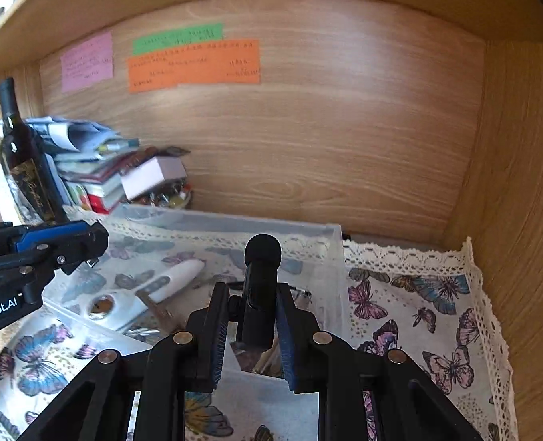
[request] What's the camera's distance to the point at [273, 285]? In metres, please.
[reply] 0.114 metres
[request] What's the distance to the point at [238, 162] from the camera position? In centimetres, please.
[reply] 34.7 centimetres
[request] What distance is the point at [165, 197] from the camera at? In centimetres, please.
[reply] 32.5 centimetres
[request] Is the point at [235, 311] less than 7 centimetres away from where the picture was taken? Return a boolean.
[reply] false
